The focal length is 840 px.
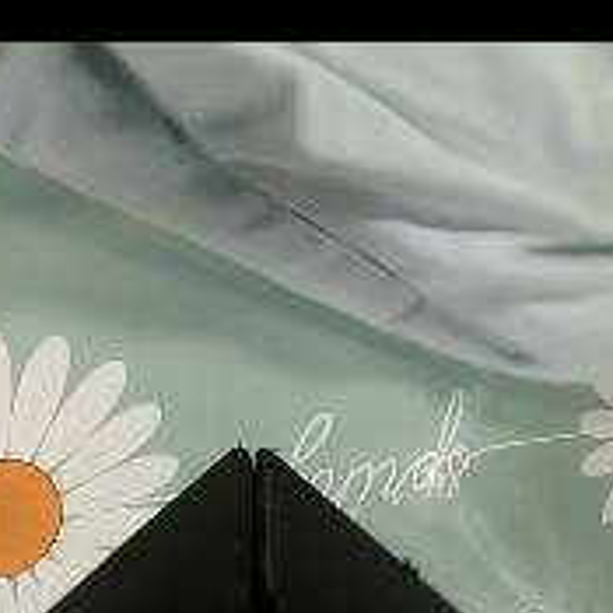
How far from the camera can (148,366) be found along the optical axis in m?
0.285

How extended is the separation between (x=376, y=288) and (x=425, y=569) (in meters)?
0.120

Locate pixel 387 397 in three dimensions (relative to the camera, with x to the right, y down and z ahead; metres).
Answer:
(0.032, 0.036, 0.336)

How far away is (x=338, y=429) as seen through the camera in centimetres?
32.5

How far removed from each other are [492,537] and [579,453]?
61 mm

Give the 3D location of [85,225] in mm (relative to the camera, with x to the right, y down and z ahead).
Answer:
(-72, -26, 273)

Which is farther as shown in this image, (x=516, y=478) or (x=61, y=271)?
(x=516, y=478)

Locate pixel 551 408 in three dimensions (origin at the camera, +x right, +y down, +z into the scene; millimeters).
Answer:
(110, 46, 382)

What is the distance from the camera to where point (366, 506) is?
333 mm

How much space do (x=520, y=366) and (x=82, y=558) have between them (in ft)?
0.659

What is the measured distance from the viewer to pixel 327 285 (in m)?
0.320

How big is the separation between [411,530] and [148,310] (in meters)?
0.146

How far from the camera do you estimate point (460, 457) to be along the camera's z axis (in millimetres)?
356

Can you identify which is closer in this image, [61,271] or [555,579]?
[61,271]

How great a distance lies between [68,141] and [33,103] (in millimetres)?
16

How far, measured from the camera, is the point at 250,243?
0.303 m

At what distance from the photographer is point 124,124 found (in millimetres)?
279

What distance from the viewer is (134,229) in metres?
0.282

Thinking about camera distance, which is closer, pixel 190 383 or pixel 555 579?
pixel 190 383

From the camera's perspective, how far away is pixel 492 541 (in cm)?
36.7

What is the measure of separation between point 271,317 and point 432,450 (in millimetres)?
94
